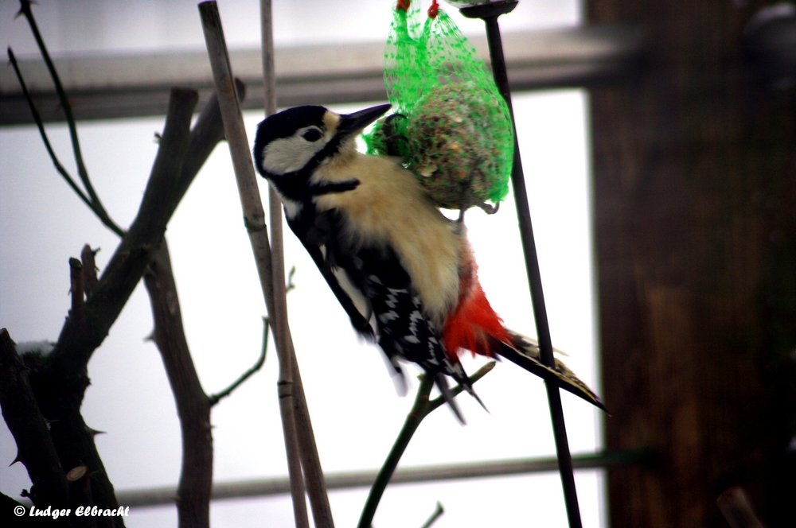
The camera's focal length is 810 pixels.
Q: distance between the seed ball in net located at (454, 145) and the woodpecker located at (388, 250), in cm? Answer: 8.7 cm
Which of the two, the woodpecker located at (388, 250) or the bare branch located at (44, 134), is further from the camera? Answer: the woodpecker
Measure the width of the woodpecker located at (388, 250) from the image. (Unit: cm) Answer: 7.4 cm
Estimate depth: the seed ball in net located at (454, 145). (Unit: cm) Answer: 37.8 cm
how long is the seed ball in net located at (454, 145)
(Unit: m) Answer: 0.060 m
